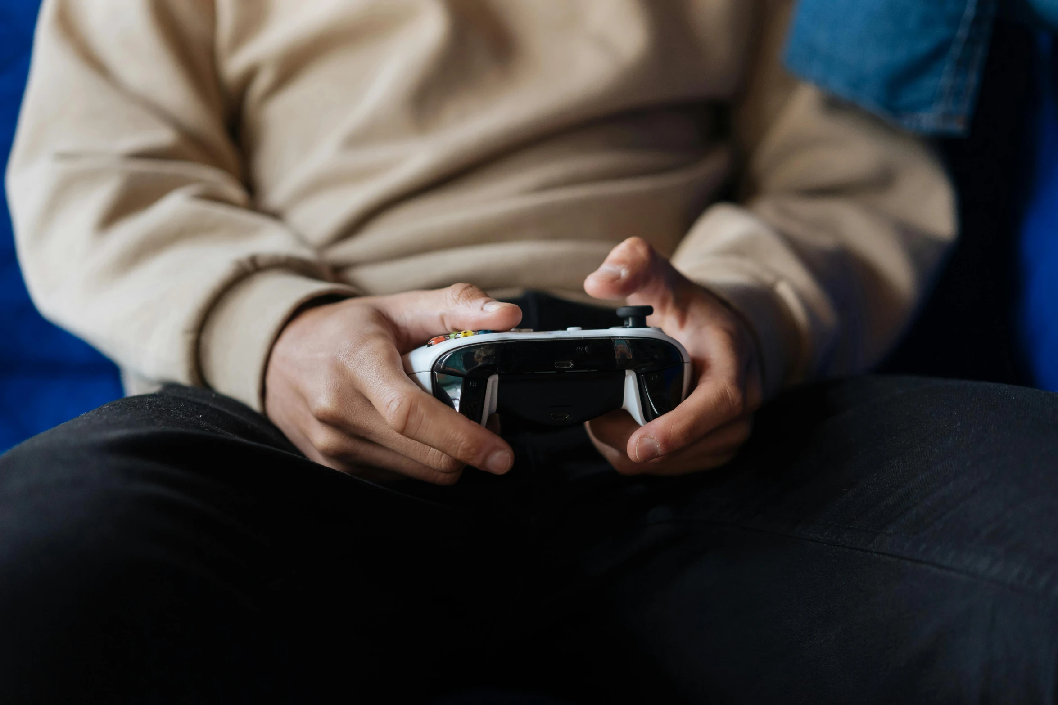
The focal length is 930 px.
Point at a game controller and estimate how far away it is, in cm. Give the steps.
Pixel: (555, 372)
Endpoints: (409, 374), (689, 370)
Span in the image = sqrt((689 - 409)^2 + (374 - 370)^2) = 280 px
Physical span: about 14.8 cm
Depth = focal length * physical span / span in the image = 930 * 14.8 / 280 = 49.2 cm
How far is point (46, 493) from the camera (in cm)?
43.8
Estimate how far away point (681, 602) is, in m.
0.586
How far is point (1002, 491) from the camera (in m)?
0.487
